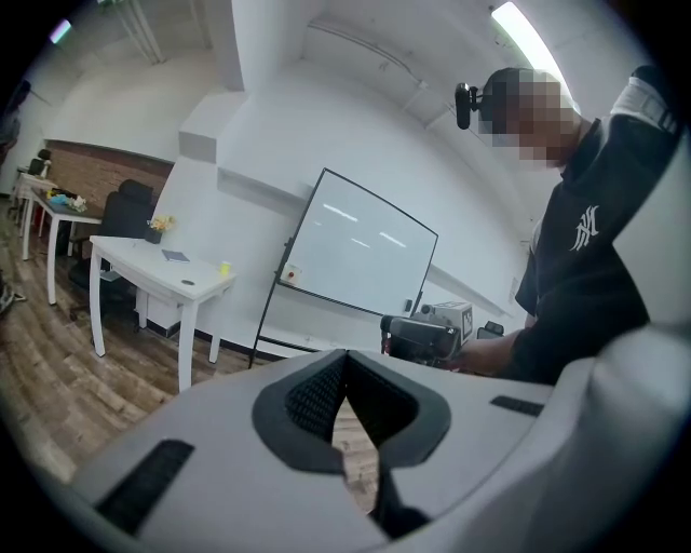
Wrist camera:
- Who is nearer to the camera, pixel (414, 311) or pixel (329, 296)?
= pixel (329, 296)
- Is distance camera to pixel (229, 162) smaller than 600 millimeters? Reply YES or NO.
= NO
- How far does the camera sit from pixel (260, 170) in mm? Leave out the unit.
= 1058
